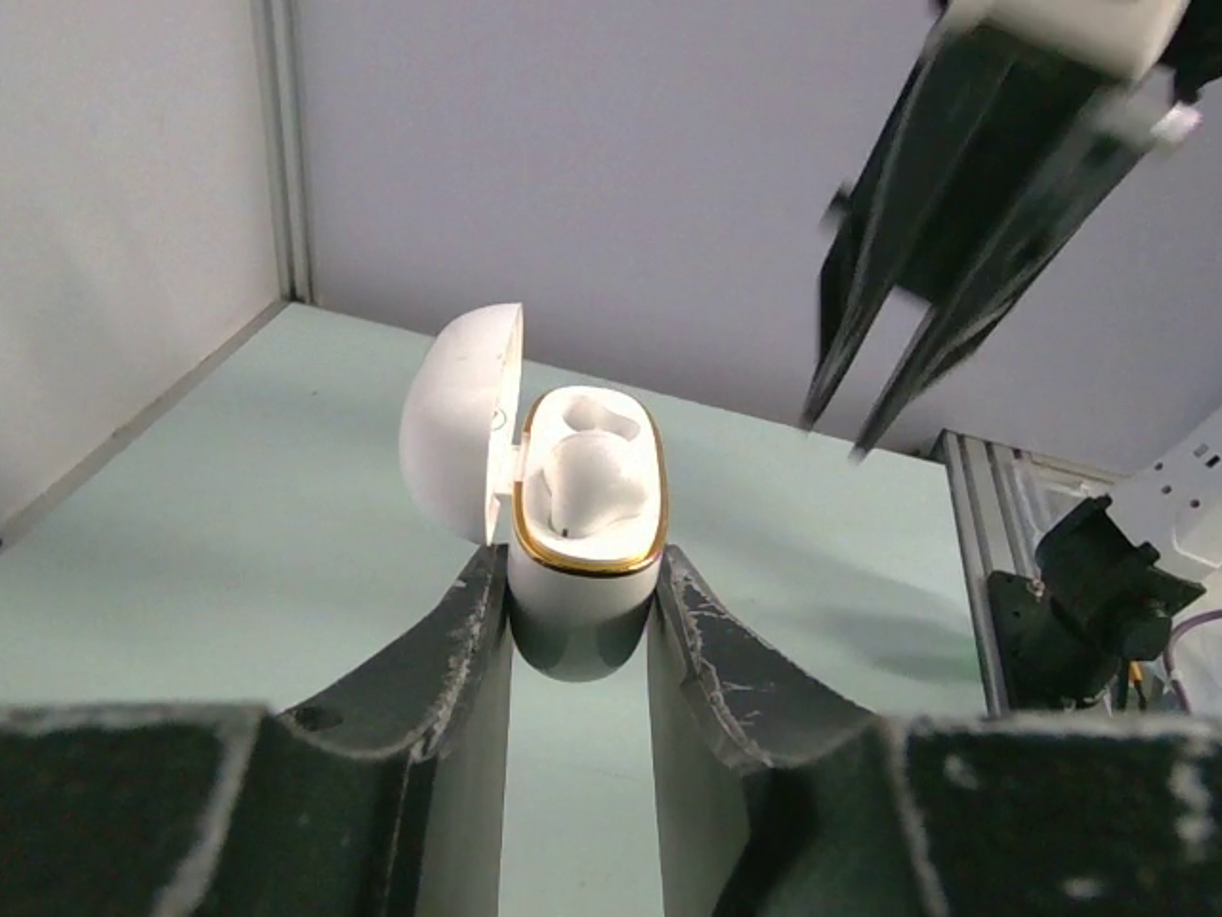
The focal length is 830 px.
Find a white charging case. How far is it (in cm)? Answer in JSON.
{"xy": [577, 478], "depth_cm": 11.6}
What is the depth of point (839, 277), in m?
0.305
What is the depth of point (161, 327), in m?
0.722
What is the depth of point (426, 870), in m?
0.060
